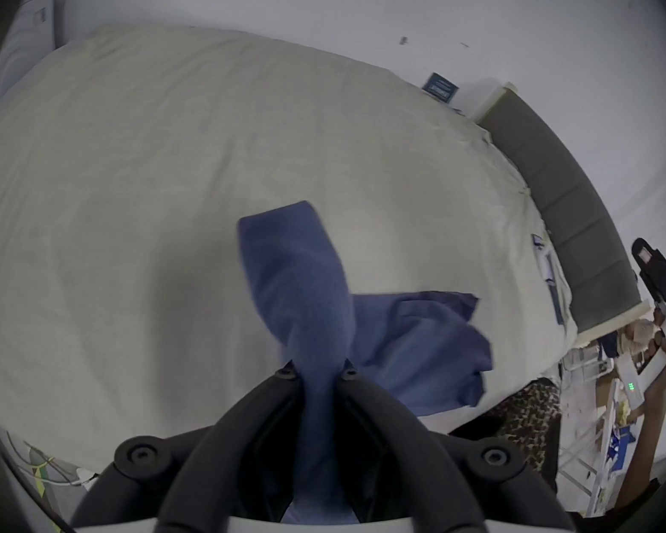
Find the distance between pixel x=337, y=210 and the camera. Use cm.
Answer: 33.6
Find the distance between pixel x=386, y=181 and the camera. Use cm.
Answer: 41.4
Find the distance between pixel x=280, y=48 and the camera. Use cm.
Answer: 56.6
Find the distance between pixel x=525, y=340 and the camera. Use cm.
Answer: 43.4
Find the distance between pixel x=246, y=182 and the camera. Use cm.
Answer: 29.1
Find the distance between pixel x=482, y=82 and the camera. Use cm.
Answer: 85.6
